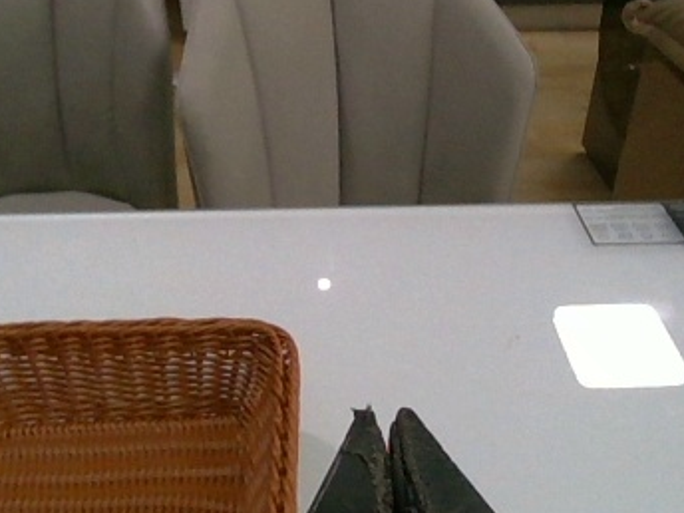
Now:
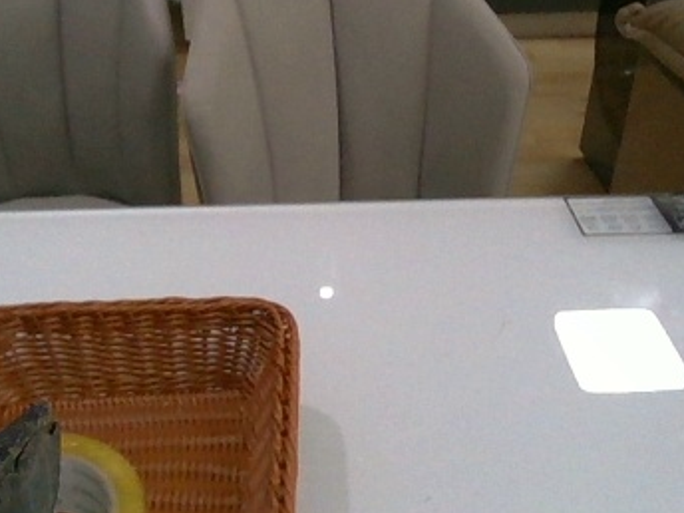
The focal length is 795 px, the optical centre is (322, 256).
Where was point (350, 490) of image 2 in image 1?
out of view
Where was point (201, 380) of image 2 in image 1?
[196, 406]
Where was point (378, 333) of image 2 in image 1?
[381, 350]
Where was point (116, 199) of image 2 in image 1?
[109, 196]
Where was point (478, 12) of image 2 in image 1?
[484, 9]
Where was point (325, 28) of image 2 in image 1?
[325, 24]
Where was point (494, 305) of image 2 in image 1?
[501, 320]
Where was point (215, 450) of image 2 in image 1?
[209, 480]
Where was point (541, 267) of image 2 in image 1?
[550, 279]
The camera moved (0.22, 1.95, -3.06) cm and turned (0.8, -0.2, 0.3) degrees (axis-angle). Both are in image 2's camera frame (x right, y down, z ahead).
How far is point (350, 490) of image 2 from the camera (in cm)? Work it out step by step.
In image 1: out of view, so can't triangulate
Estimated depth ≈ 51.6 cm
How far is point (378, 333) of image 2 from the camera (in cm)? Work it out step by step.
In image 1: (381, 350)
Lens distortion: small
With the camera's turn undone = (381, 350) rotated by (-0.8, 0.2, -0.3) degrees = (384, 361)
Shift in y = 361 − 333 = 28 px
Pixels from centre = 361 − 256 = 105 px
Depth = (focal length × move down − pixels from centre × move ahead) ÷ shift = (795 × 1.95 − 105 × (-3.06)) ÷ 28 = (1550.25 − (-321.3)) ÷ 28 = 1871.55 ÷ 28 = 66.8 cm
